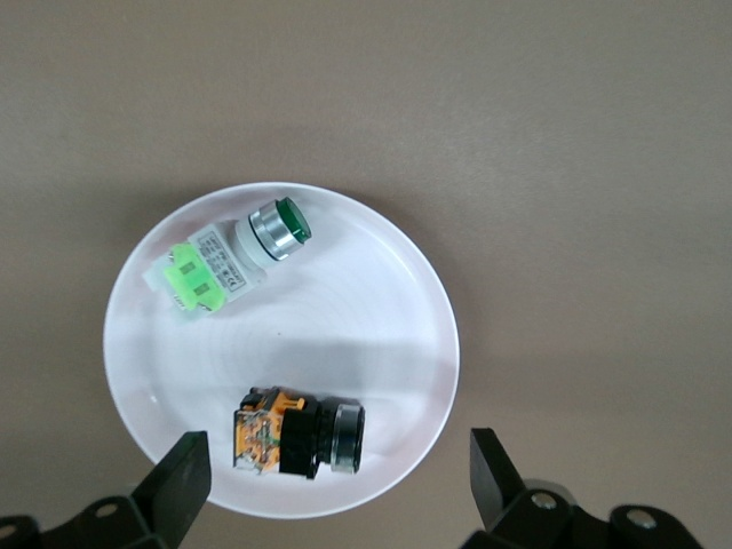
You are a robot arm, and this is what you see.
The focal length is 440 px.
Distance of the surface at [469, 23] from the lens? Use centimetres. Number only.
21.4

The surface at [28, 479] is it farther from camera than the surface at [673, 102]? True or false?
True.

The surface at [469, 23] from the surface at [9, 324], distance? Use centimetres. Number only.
29.4

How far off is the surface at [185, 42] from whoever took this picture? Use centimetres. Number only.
21.7

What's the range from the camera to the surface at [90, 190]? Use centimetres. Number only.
23.2

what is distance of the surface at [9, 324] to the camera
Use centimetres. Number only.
24.7

